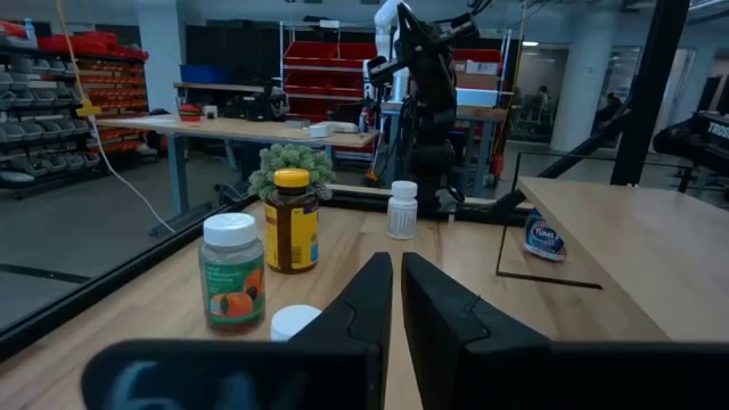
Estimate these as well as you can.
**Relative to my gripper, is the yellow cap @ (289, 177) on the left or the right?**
Left.

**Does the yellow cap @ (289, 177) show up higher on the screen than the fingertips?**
Yes.

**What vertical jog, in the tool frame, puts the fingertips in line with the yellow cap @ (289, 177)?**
It's 0.07 metres down.

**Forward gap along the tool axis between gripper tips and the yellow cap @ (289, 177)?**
The yellow cap @ (289, 177): 0.37 metres.

